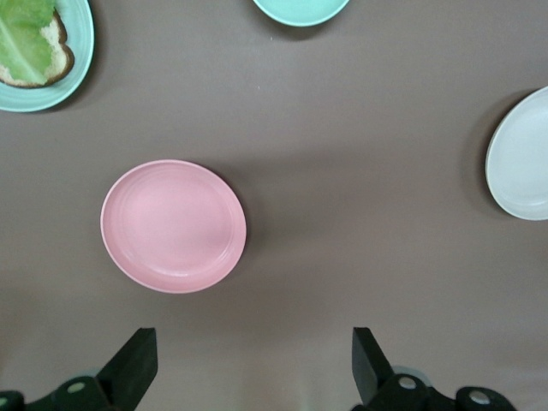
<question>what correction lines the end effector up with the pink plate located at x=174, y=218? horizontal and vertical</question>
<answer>Left: 13.8 cm and up: 2.1 cm.</answer>
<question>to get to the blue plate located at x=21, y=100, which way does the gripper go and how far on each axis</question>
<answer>Left: 30.5 cm, up: 17.4 cm and forward: 25.8 cm.</answer>
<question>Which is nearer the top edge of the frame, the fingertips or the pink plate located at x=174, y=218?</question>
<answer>The pink plate located at x=174, y=218.</answer>
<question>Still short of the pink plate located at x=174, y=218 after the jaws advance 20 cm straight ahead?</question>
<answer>Yep.</answer>
